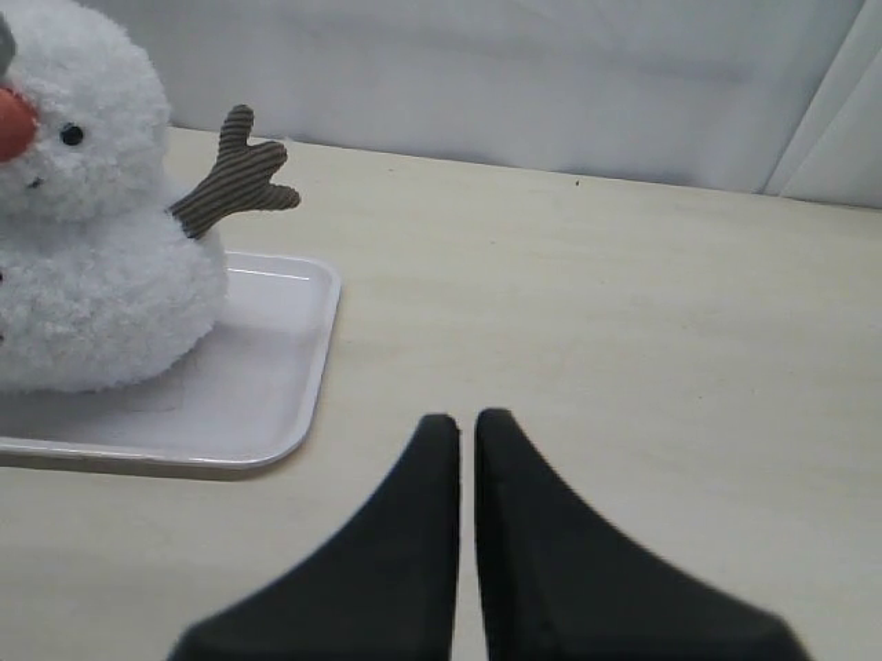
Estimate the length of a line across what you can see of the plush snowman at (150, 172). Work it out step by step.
True size ≈ 15.9 cm
Opposite edges: (150, 59), (150, 378)
Size in pixels = 378 - 59 = 319 px
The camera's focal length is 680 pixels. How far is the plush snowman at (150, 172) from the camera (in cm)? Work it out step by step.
Distance = focal length × true size / size in pixels = 680 × 15.9 / 319 = 33.9 cm
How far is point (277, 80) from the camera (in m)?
0.658
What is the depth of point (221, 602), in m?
0.289
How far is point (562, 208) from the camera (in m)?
0.644
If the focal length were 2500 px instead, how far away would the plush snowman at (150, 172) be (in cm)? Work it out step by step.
Distance = focal length × true size / size in pixels = 2500 × 15.9 / 319 = 124.6 cm
